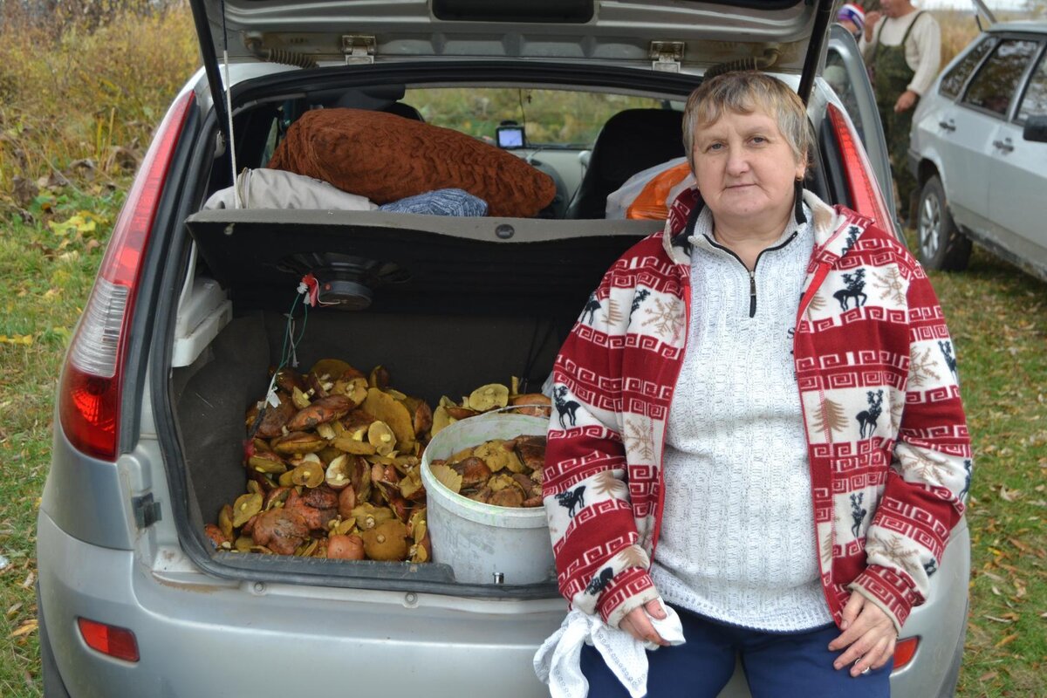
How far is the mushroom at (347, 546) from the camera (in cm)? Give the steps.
Edge pixels: (326, 547), (364, 548)
True span: about 8.8 cm
Span in the image = sqrt((364 - 326)^2 + (548 - 547)^2) = 38 px
Focal length: about 920 px
Depth = focal length * true span / span in the image = 920 * 8.8 / 38 = 213.1 cm
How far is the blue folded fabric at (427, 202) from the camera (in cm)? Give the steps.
Edge pixels: (380, 205), (487, 205)
True span: about 28.3 cm
Span in the image = 487 - 380 = 107 px
Depth = focal length * true span / span in the image = 920 * 28.3 / 107 = 243.3 cm
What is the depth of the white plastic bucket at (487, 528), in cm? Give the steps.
Edge pixels: (487, 413), (487, 584)
True span: about 36.1 cm
Span in the image = 584 - 413 = 171 px
Depth = focal length * true span / span in the image = 920 * 36.1 / 171 = 194.2 cm
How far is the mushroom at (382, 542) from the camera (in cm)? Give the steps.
Edge pixels: (362, 539), (407, 539)
True span: about 10.7 cm
Span in the image = 407 - 362 = 45 px
Depth = focal length * true span / span in the image = 920 * 10.7 / 45 = 218.8 cm
